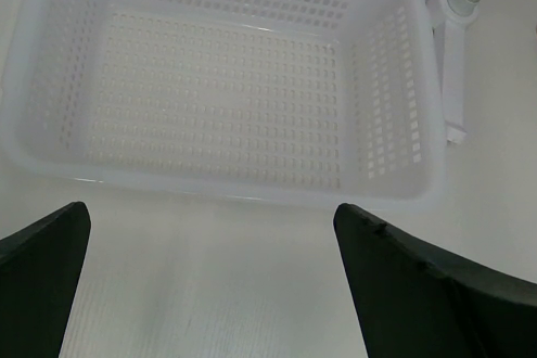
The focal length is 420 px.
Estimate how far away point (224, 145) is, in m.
0.423
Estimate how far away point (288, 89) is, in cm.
45.7
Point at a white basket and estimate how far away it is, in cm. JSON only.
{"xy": [193, 54], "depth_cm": 45.2}
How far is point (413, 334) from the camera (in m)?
0.094
